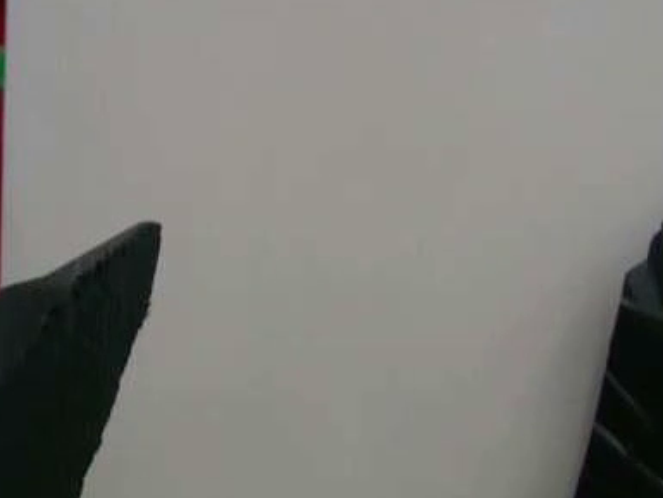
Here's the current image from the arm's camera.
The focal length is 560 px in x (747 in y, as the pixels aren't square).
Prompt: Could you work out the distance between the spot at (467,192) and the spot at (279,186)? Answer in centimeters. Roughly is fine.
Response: 18 cm.

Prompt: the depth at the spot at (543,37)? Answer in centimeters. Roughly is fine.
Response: 48 cm.

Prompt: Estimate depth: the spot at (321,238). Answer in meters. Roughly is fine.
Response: 0.54 m.

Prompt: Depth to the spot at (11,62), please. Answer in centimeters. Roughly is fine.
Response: 56 cm.

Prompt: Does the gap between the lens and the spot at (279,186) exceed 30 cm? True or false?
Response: True.

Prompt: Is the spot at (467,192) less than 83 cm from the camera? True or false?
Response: True.

